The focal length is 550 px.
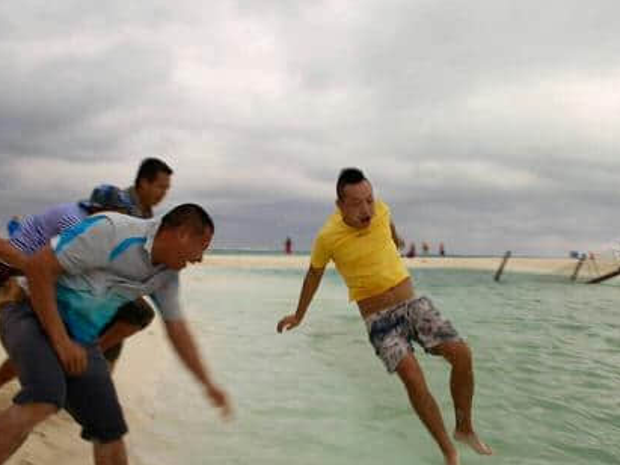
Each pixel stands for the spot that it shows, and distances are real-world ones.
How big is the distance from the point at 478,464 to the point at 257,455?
6.02ft

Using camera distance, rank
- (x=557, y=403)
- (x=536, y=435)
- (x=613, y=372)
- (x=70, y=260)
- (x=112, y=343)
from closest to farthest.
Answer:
(x=70, y=260) < (x=112, y=343) < (x=536, y=435) < (x=557, y=403) < (x=613, y=372)

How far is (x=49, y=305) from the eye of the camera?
104 inches

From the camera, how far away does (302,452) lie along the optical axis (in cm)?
459

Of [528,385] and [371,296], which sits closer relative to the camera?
[371,296]

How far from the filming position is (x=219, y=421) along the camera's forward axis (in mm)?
5464

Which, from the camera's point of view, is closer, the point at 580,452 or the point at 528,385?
the point at 580,452

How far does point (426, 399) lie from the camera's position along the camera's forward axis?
4148 millimetres

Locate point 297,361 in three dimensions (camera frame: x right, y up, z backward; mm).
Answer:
(-190, -2087, -8792)

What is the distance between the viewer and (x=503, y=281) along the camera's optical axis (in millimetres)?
40584

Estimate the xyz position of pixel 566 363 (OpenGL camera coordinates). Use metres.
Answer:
(4.19, -2.14, -8.80)

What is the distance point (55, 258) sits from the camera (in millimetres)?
2702

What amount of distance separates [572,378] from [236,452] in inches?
212

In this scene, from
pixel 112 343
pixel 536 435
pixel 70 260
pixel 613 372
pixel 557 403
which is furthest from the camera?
pixel 613 372

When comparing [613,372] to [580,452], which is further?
[613,372]

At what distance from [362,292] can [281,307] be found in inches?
516

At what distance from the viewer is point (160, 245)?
2.78 meters

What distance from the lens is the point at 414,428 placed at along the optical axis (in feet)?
18.2

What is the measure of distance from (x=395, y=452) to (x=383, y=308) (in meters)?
1.32

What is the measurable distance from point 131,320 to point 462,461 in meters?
2.93

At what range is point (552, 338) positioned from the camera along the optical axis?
1140 cm

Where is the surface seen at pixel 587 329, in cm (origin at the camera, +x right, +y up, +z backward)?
(677, -238, -1314)

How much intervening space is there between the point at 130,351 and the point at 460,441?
5.85 metres
